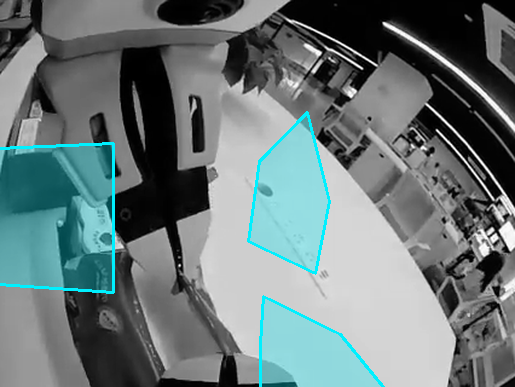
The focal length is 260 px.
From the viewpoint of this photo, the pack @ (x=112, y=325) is 10.3 centimetres away.
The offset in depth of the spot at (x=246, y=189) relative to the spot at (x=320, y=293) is 10.4 centimetres.
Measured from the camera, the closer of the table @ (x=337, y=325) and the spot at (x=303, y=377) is the spot at (x=303, y=377).
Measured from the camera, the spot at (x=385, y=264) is 63.2 centimetres away.
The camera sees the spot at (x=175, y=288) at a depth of 12.3 centimetres.
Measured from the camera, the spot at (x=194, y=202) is 11.8 centimetres away.
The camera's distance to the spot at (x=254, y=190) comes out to 52.0 centimetres.
